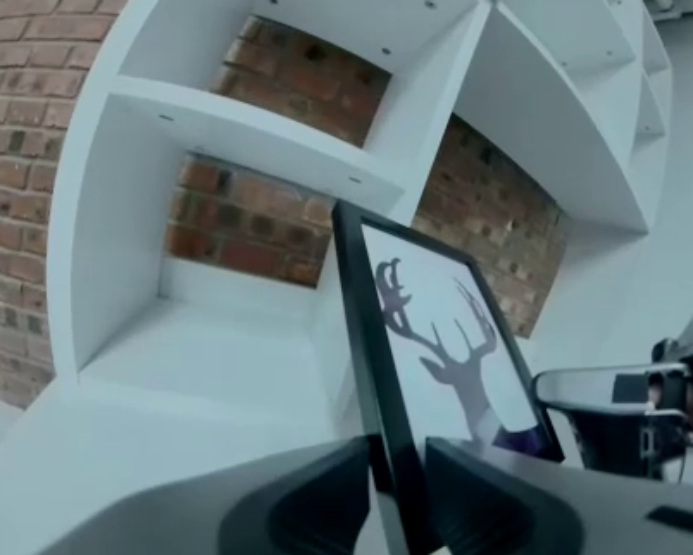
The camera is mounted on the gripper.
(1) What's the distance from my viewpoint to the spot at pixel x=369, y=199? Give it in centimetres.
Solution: 29.8 cm from the camera.
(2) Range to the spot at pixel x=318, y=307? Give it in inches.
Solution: Roughly 16.9 in.
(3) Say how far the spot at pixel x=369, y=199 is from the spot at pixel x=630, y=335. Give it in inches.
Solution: Best guess: 28.8 in.
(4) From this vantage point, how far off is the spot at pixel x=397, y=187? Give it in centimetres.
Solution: The camera is 22.4 cm from the spot at pixel x=397, y=187.
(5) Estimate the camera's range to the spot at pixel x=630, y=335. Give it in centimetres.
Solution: It's about 41.4 cm away.
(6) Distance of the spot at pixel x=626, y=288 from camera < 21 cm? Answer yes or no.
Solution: No
